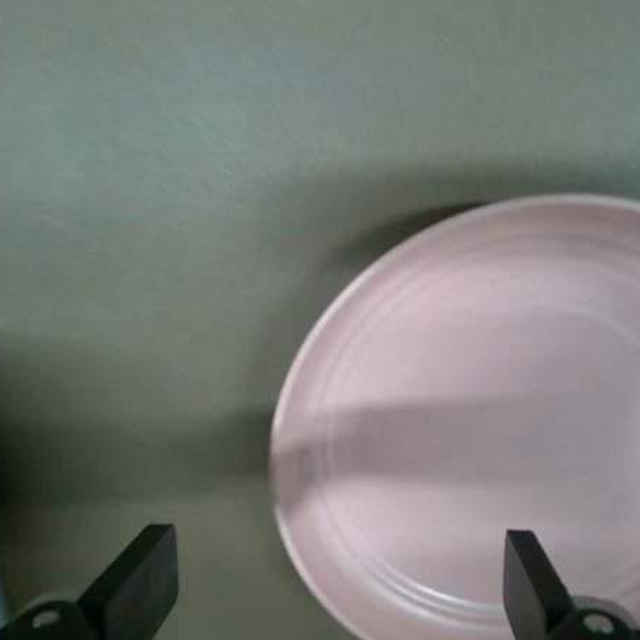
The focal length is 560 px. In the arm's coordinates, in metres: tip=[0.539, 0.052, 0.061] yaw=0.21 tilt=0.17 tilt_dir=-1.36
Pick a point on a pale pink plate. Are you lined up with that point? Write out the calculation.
Pale pink plate: at (559, 431)
Spot straight below the gripper: (350, 465)
Gap right in the picture: about 0.083 m
Gap up in the picture: about 0.013 m
Picture right, in the arm's axes = (cos(yaw), sin(yaw)) = (cos(0.21), sin(0.21)) = (0.978, 0.208)
Picture up, in the arm's axes = (-sin(yaw), cos(yaw)) = (-0.208, 0.978)
Move = gap right * picture right + gap up * picture up = 0.083 * (0.978, 0.208) + 0.013 * (-0.208, 0.978) = (0.078, 0.030) m
New position = tip + move = (0.539, 0.052) + (0.078, 0.030) = (0.617, 0.082) m
Distance to move = sqrt(0.078^2 + 0.030^2) = 0.084 m
Lined up (within 0.02 m)? 0.084 >= 0.02, so no
